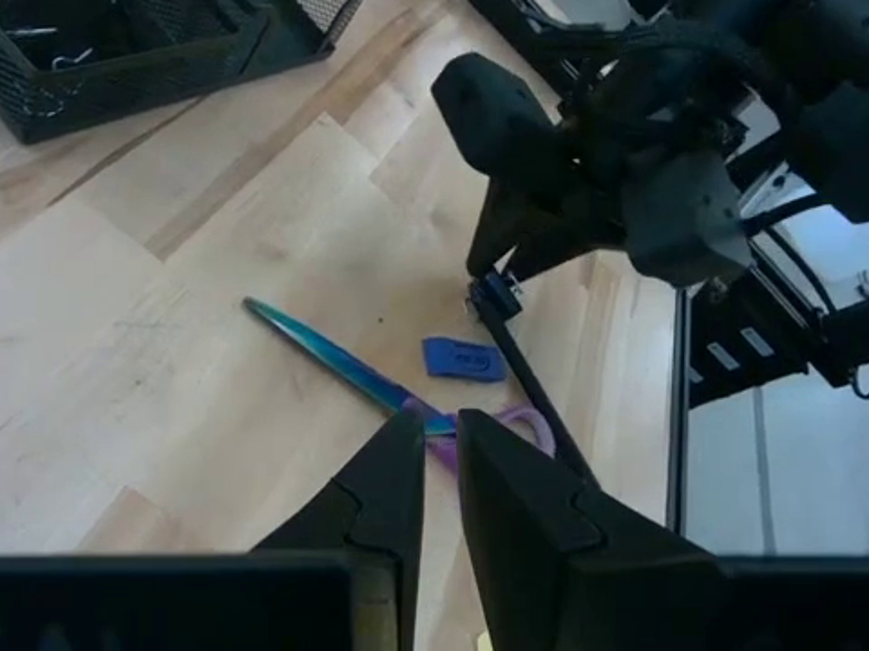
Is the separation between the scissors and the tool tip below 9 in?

Yes.

